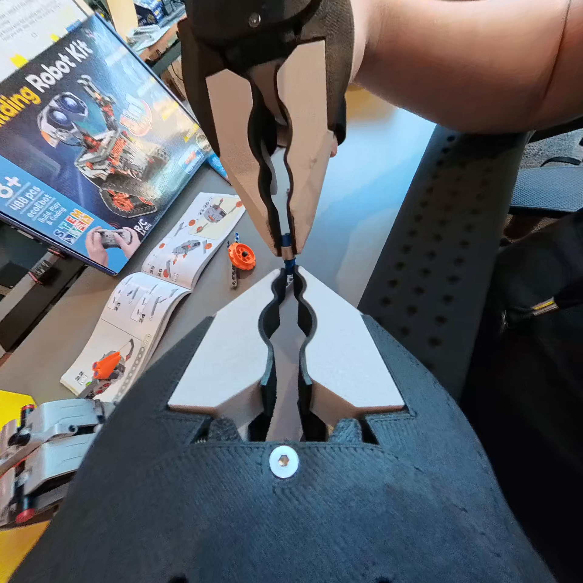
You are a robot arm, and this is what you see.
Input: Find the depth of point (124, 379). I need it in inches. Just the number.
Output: 12.1
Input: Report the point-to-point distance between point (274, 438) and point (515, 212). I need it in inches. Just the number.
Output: 18.0
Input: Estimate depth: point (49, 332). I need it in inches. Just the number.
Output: 16.0
